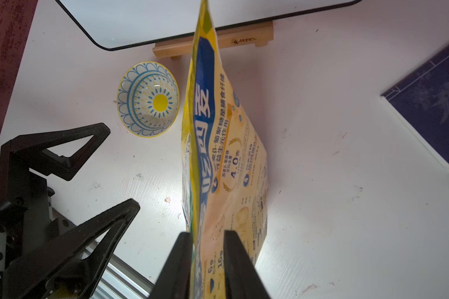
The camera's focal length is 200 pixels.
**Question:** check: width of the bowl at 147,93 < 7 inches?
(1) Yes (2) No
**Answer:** (1)

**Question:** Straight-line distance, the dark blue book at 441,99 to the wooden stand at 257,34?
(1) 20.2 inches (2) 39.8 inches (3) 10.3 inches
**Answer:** (3)

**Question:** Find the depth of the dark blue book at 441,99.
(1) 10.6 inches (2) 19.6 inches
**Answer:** (1)

